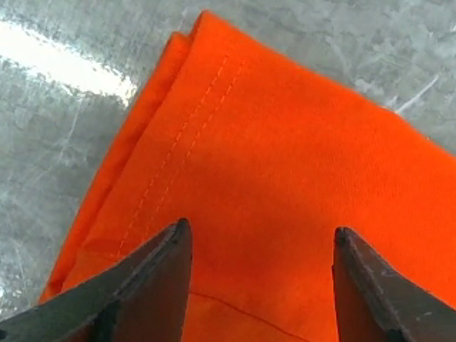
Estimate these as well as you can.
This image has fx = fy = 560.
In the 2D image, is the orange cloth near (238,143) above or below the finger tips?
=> In the 2D image, the orange cloth near (238,143) is above the finger tips.
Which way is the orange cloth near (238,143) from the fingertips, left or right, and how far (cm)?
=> 1.1 cm left to line up with the orange cloth near (238,143).
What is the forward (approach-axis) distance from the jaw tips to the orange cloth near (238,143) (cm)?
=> It's 5.4 cm.
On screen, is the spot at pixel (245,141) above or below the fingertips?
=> The spot at pixel (245,141) appears above the fingertips in the frame.
